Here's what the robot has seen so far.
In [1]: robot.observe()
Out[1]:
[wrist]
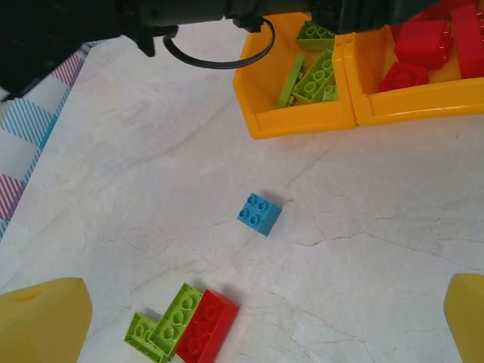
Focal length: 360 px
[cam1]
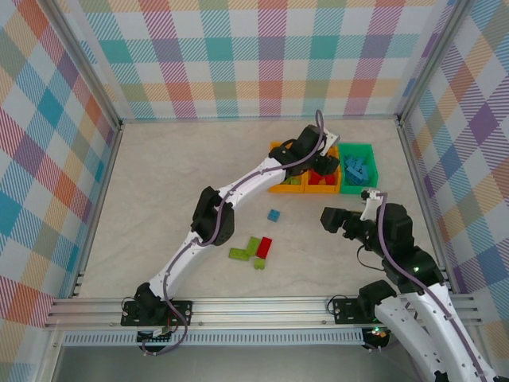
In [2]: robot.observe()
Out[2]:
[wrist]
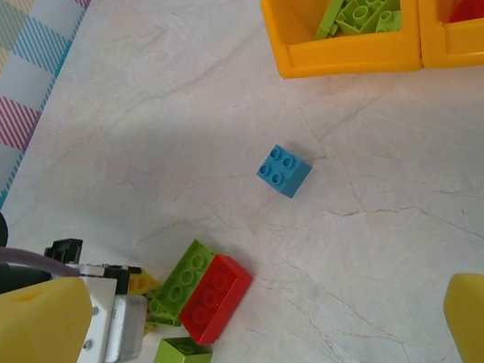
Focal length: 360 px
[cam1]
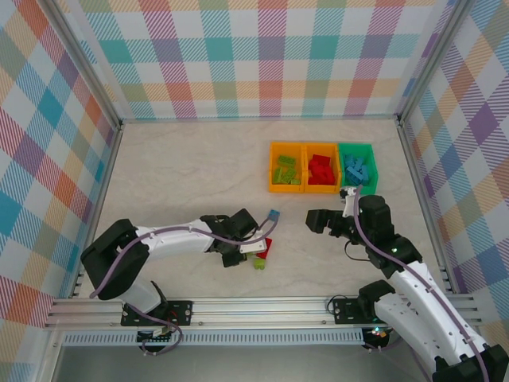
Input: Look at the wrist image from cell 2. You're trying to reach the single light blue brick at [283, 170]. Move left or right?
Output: Right.
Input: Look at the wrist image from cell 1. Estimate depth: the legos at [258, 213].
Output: Around 35.7cm.
